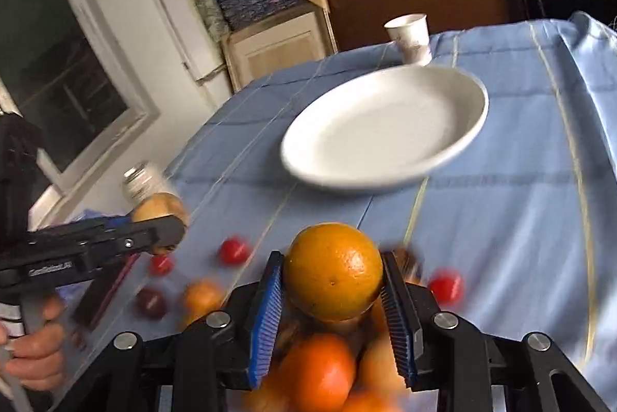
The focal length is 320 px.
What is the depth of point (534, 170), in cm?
25.9
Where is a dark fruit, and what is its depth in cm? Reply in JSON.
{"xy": [149, 300], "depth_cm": 27.8}
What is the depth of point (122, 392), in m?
0.04
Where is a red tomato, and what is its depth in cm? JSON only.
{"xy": [447, 288], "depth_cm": 19.5}
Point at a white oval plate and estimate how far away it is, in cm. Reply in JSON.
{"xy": [387, 127], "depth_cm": 39.6}
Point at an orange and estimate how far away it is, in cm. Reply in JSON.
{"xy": [332, 271], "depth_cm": 10.2}
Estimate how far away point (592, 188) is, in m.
0.21
